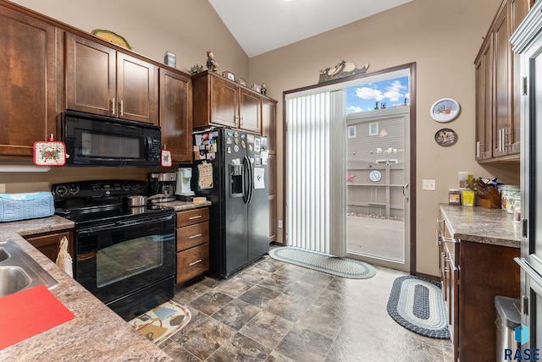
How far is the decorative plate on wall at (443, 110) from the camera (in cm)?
261.1
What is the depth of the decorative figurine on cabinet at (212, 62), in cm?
294.5
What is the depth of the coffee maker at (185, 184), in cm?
282.2
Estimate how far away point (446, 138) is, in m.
2.623
